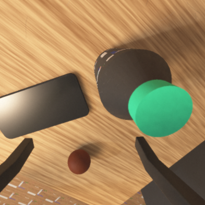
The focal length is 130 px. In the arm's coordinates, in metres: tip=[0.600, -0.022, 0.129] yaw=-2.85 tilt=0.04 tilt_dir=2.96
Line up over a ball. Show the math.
Ball: at (78, 161)
Spot straight below the gripper: (85, 106)
Error right in the picture ≈ -0.015 m
Error up in the picture ≈ -0.092 m
Picture right, in the arm's axes = (cos(yaw), sin(yaw)) = (cos(-2.85), sin(-2.85)) = (-0.958, -0.287)
Picture up, in the arm's axes = (-sin(yaw), cos(yaw)) = (0.287, -0.958)
Move = error right × picture right + error up × picture up = -0.015 × (-0.958, -0.287) + (-0.092) × (0.287, -0.958) = (-0.012, 0.092) m
New position = tip + move = (0.600, -0.022) + (-0.012, 0.092) = (0.588, 0.070) m
Length of the move = √((-0.012)² + 0.092²) = 0.093 m
Lined up before the move (within 0.02 m)? 0.093 ≥ 0.02, so no
